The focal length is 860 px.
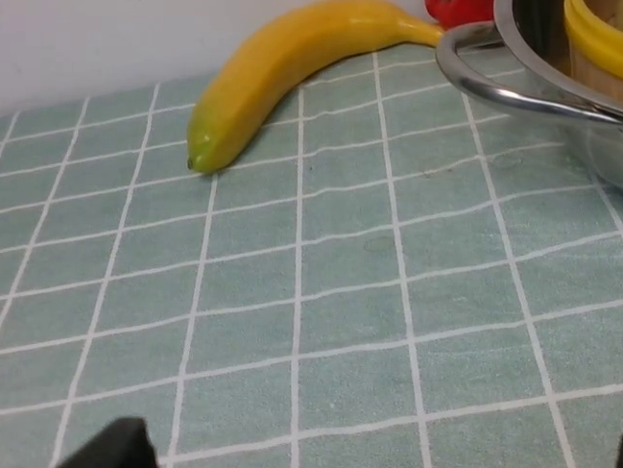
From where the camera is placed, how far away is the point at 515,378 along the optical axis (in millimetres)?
304

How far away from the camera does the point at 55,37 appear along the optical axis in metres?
0.56

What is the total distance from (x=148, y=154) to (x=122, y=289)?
0.12 m

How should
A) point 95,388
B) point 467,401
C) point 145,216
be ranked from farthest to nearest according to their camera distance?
point 145,216
point 95,388
point 467,401

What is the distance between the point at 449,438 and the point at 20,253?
0.25m

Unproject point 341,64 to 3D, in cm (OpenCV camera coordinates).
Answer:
(1.8, -10.2, 52.7)

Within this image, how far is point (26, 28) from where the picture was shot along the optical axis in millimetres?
551

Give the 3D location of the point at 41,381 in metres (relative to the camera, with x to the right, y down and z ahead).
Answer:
(-0.110, 0.061, 0.362)

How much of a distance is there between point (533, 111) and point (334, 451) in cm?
14.2

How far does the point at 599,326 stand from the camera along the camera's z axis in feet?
1.03

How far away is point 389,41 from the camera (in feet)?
1.73

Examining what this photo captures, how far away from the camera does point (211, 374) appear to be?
0.34 m

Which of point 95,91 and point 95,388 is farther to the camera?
point 95,91

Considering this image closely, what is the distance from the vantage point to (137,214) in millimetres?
448

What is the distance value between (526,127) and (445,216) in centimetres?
7.7

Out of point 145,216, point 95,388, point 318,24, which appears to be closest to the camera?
point 95,388

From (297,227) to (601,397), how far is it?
0.558 ft

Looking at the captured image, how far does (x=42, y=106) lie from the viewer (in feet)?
1.88

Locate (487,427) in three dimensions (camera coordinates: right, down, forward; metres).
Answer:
(0.060, 0.066, 0.290)

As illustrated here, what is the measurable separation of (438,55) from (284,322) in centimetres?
12.6

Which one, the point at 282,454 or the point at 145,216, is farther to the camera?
the point at 145,216

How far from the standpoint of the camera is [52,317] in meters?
0.40

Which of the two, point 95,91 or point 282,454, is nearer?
point 282,454
